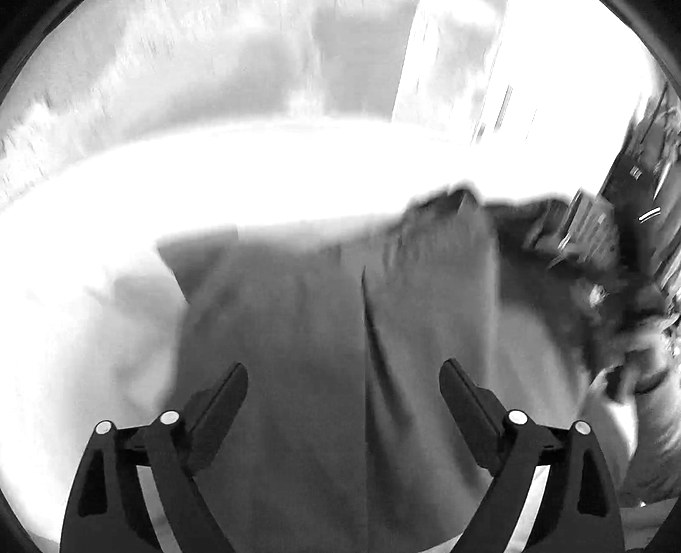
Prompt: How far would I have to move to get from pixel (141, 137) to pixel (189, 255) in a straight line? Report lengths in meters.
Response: 0.123 m

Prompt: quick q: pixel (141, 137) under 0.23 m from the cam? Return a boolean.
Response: true

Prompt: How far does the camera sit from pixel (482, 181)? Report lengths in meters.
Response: 0.315 m

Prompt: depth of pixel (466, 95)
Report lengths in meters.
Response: 0.194 m

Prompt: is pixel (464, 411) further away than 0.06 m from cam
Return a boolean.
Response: true

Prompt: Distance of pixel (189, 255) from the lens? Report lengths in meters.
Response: 0.218 m

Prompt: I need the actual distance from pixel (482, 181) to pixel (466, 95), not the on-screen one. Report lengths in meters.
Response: 0.149 m

